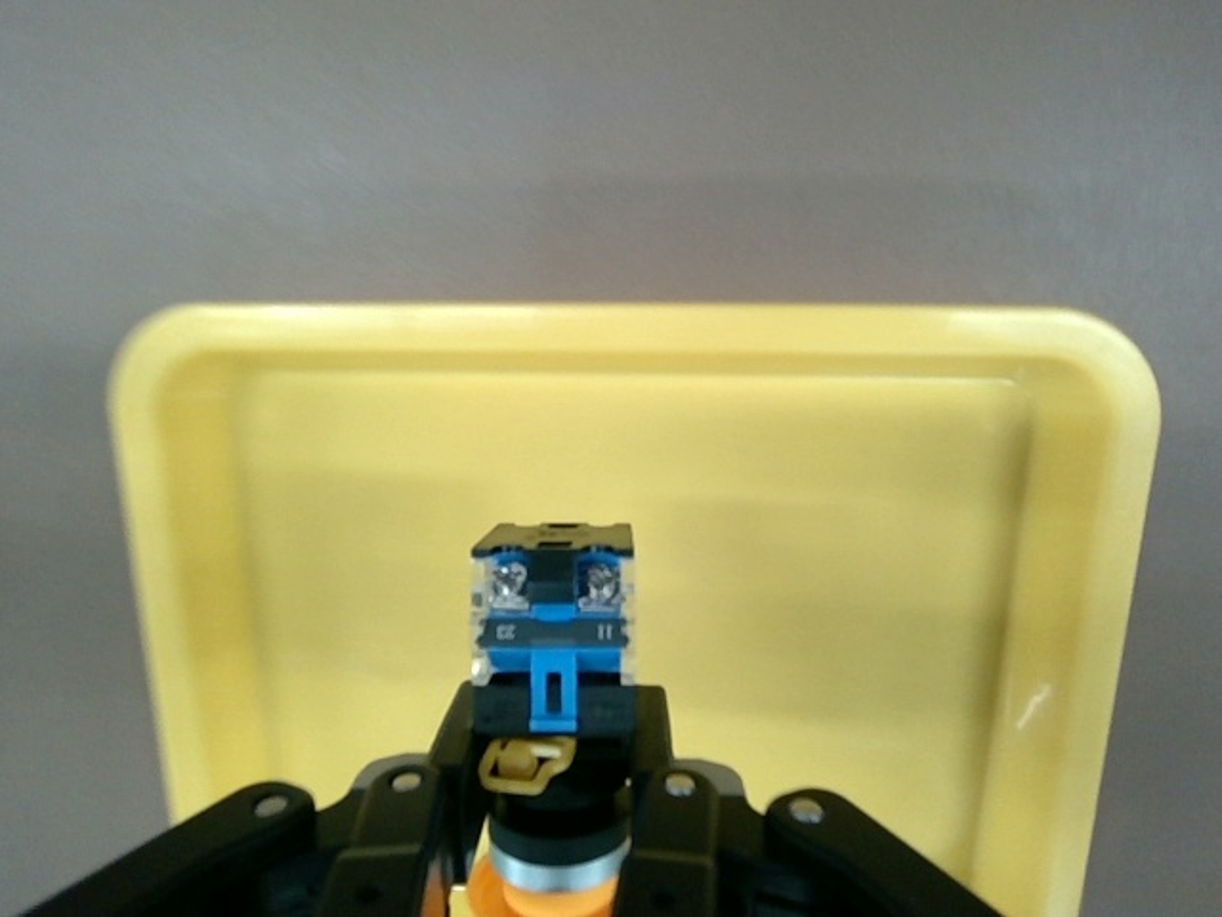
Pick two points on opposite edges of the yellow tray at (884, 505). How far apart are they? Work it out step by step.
Actual size ~ 33.3 cm
Opposite edges: (126, 506), (1123, 622)
Size in the image = sqrt((1123 - 126)**2 + (622 - 506)**2) = 1004 px
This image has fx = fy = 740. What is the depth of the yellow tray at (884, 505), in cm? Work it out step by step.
Distance from the camera = focal length * actual size / size in the image = 740 * 33.3 / 1004 = 24.5 cm
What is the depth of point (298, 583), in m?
0.283
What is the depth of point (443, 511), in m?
0.272
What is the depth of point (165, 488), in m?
0.249
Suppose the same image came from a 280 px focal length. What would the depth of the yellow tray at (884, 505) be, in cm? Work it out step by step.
Distance from the camera = focal length * actual size / size in the image = 280 * 33.3 / 1004 = 9.3 cm
